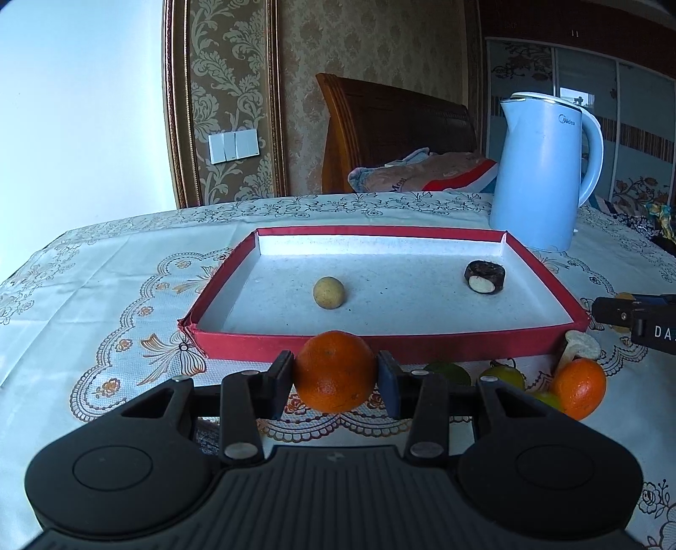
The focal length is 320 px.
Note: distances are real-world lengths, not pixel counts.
point-to-point distance pixel x=336, y=216–pixel x=326, y=39 ... 41.3 in
farther from lens, pixel x=604, y=291 or pixel x=399, y=42 ... pixel x=399, y=42
pixel x=406, y=407 depth from viewpoint ... 3.9 in
depth reading for pixel x=336, y=216 ... 19.9 in
camera distance difference pixel x=326, y=39 vs pixel x=357, y=258 ... 26.5 in
distance from camera to pixel x=393, y=172 ... 45.5 in
spatial distance pixel x=604, y=291 to pixel x=357, y=258 ... 12.8 in
